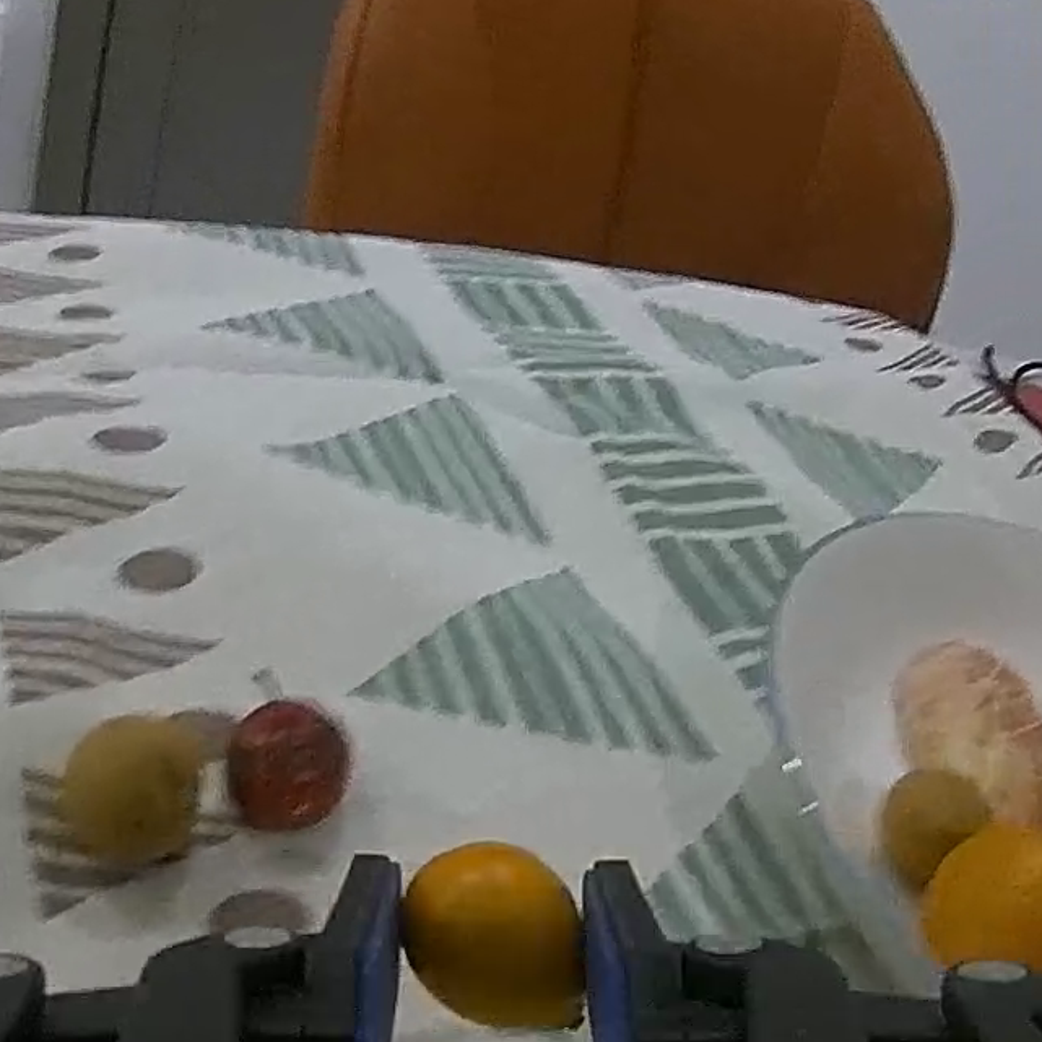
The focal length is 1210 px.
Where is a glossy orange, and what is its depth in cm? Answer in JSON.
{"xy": [490, 937], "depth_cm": 13.5}
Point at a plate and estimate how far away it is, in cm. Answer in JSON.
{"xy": [852, 592], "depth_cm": 29.4}
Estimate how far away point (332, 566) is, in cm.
28.8
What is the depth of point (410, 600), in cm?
28.6
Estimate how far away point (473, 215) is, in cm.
67.4
